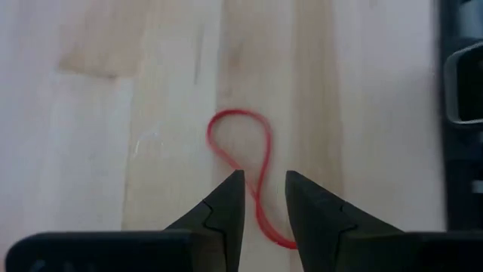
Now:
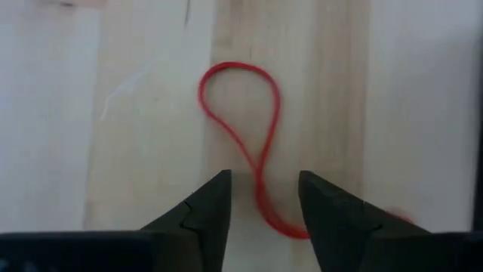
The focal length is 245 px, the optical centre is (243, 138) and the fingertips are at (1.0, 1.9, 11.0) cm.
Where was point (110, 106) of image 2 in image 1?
[139, 147]
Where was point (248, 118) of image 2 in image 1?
[247, 152]
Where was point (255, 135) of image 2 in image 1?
[253, 167]
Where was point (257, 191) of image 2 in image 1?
[257, 212]
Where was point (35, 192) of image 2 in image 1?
[82, 216]
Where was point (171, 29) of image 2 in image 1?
[185, 88]
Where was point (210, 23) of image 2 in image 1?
[214, 82]
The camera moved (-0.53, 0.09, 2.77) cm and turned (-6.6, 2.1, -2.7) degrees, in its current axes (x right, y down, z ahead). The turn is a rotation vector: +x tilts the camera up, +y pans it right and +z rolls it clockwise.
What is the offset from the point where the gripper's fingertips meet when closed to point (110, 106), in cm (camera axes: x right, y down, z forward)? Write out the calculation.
Same point in image 1: (139, 147)
Lens distortion: small
With the camera's turn undone = (139, 147) rotated by (6.6, -2.1, 2.7) degrees = (128, 113)
Shift in x = 128 − 110 = 18 px
Pixels from centre = 128 − 243 = -115 px
Depth = (focal length × move right − pixels from centre × move ahead) ÷ shift = (245 × (-0.53) − (-115) × 2.77) ÷ 18 = (-129.85 − (-318.55)) ÷ 18 = 188.7 ÷ 18 = 10.5 cm
Right of the camera = (x − centre x) × depth ÷ focal length = (110 − 243) × 10.5 ÷ 245 = -5.7 cm
Down from the camera = (y − centre y) × depth ÷ focal length = (106 − 138) × 10.5 ÷ 245 = -1.4 cm
Offset = (right, down, depth) − fingertips = (-5.7, -1.4, 10.5) − (1.0, 1.9, 11.0) = (-6.7, -3.3, -0.5) cm
Would closing now pinch that exact spot? no
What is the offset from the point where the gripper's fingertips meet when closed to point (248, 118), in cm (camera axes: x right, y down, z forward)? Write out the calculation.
Same point in image 1: (247, 152)
Lens distortion: small, but the point shifts too little to triangulate reliably
Estimated depth ≈ 10.7 cm
Right of the camera = (x − centre x) × depth ÷ focal length = (248 − 243) × 10.7 ÷ 245 = 0.2 cm
Down from the camera = (y − centre y) × depth ÷ focal length = (118 − 138) × 10.7 ÷ 245 = -0.9 cm
Offset = (right, down, depth) − fingertips = (0.2, -0.9, 10.7) − (1.0, 1.9, 11.0) = (-0.8, -2.8, -0.3) cm
Would closing now pinch that exact spot? no
